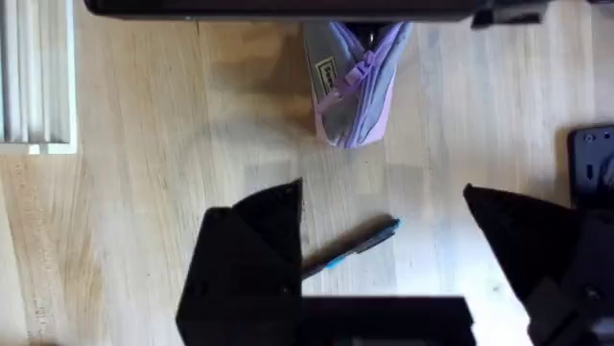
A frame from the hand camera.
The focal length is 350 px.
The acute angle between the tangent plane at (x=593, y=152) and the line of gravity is 86 degrees.
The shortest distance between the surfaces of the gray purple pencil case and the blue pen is 8.8 centimetres.
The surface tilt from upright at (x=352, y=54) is 44 degrees.
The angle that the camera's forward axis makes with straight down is 4 degrees.
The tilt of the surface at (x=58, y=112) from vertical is 79 degrees.
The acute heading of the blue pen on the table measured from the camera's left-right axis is 27 degrees.
